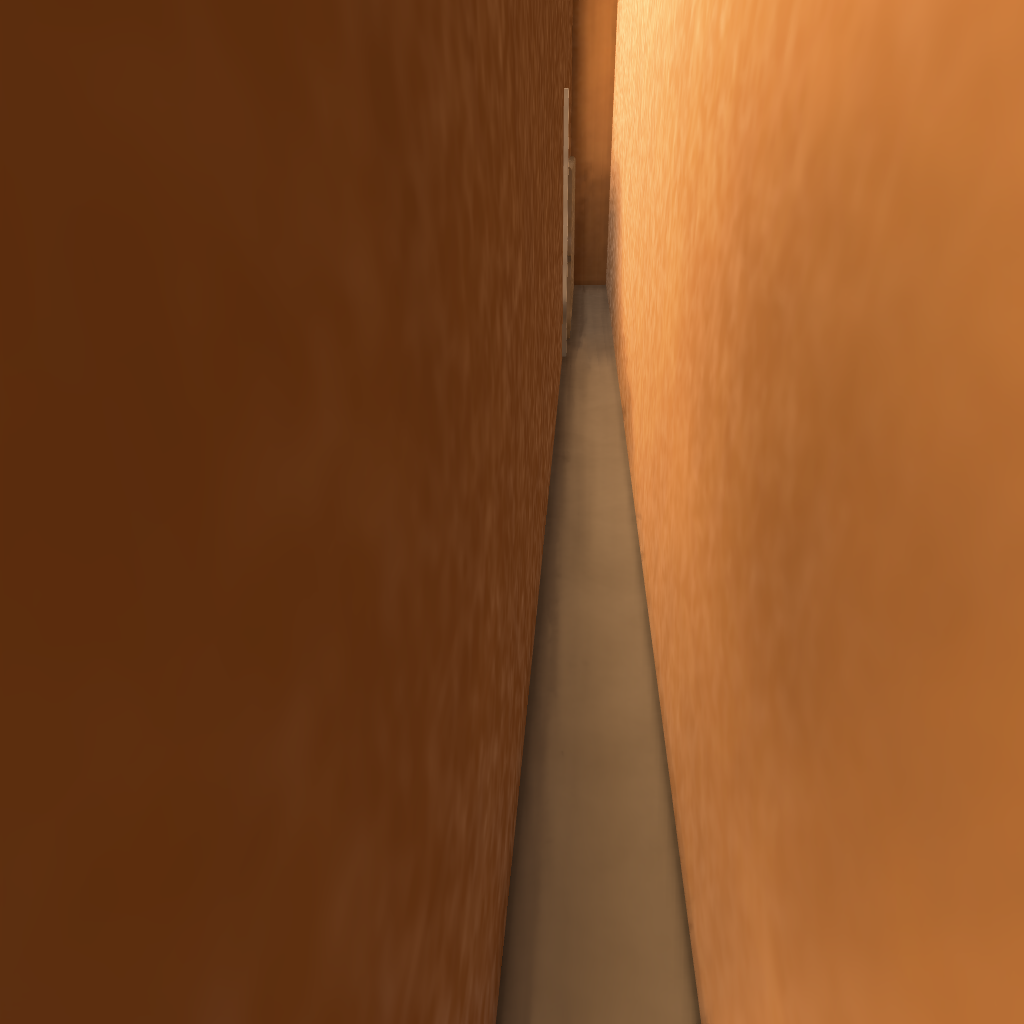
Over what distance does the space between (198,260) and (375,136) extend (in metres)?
0.24

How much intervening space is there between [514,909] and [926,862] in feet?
3.86

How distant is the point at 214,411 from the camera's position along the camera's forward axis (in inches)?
9.28

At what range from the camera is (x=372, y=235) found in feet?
1.34

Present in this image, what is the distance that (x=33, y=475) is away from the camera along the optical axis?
0.518 ft

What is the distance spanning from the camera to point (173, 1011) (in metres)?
0.22

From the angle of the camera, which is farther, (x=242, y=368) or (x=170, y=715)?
(x=242, y=368)

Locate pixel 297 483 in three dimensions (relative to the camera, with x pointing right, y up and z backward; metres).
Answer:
(-0.106, 0.014, -0.307)

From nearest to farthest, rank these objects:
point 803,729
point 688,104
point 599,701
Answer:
point 803,729
point 688,104
point 599,701

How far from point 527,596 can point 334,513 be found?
58.17 inches

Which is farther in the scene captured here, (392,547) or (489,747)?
(489,747)

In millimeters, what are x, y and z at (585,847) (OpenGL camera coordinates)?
(179, -818, -1519)

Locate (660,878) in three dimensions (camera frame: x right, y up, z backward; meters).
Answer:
(0.346, -0.854, -1.450)

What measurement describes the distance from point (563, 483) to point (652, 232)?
119.2cm

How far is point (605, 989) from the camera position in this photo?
1.27m

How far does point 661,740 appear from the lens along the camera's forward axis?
1.77 metres

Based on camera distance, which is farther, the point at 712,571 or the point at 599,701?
the point at 599,701

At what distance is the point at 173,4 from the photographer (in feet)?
0.68

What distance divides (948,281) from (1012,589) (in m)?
0.23

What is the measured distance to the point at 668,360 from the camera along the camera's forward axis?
1.86 metres

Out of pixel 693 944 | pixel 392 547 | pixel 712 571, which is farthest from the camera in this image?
pixel 693 944

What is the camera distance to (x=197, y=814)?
0.23 m

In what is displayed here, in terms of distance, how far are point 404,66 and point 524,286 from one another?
105.2 centimetres
